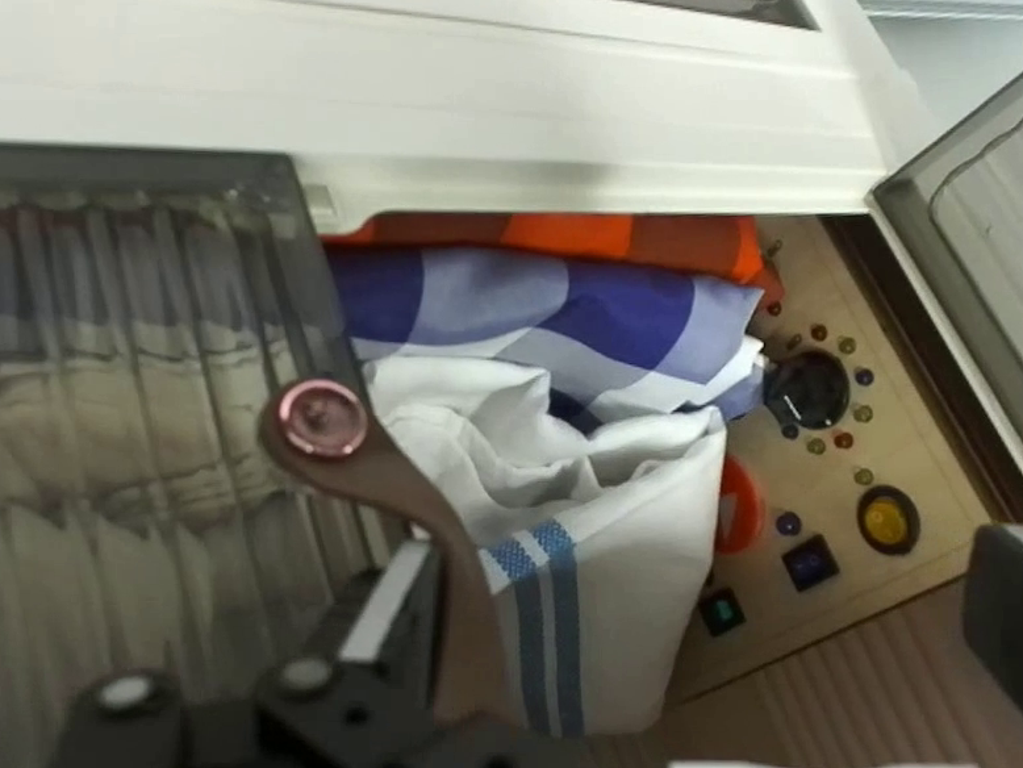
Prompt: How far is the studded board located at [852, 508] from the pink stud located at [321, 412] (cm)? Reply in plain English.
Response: Somewhere around 21.2 cm.

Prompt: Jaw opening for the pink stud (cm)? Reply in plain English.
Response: Approximately 1.5 cm.

